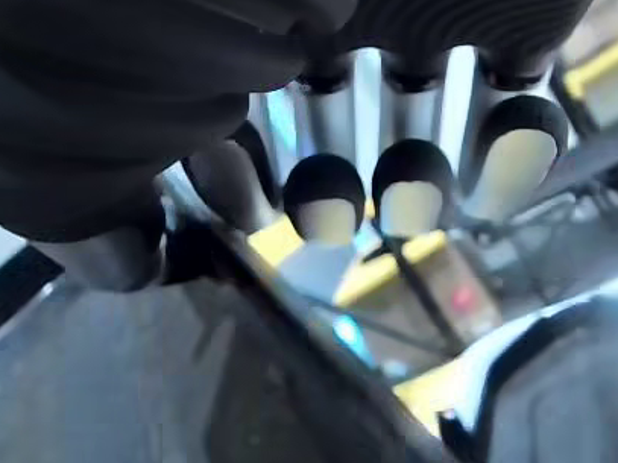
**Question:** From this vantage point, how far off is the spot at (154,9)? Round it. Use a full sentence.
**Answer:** Measured from the camera, the spot at (154,9) is 0.05 m away.

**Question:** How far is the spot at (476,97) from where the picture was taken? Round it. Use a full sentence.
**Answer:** From the lens, the spot at (476,97) is about 0.10 m away.

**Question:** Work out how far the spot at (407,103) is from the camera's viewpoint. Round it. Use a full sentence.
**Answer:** The picture puts the spot at (407,103) at a depth of 0.10 m.

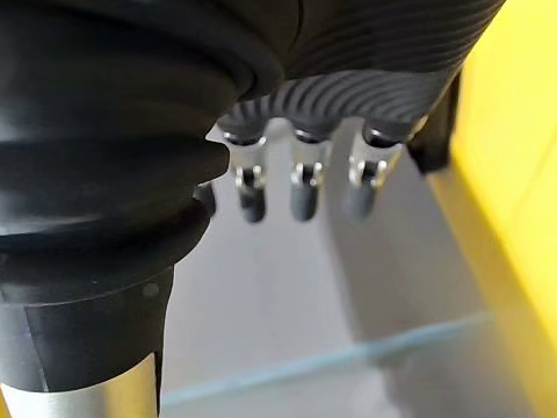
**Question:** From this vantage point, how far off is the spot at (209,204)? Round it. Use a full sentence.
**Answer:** Measured from the camera, the spot at (209,204) is 0.13 m away.

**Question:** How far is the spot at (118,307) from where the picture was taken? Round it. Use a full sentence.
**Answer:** From the lens, the spot at (118,307) is about 0.07 m away.

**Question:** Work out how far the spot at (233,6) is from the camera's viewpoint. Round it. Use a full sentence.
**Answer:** The picture puts the spot at (233,6) at a depth of 0.06 m.

